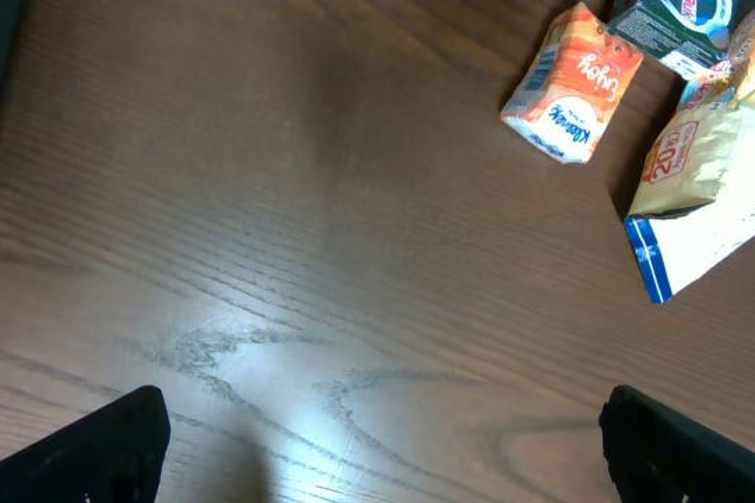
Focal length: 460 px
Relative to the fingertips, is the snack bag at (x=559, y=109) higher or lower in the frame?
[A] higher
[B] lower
A
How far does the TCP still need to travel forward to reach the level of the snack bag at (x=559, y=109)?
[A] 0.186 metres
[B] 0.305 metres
A
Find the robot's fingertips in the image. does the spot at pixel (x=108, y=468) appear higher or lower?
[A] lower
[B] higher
A
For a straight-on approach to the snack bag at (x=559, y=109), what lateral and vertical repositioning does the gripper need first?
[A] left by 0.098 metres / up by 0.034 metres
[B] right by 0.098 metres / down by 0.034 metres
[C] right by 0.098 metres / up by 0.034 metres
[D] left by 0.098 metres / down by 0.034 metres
C
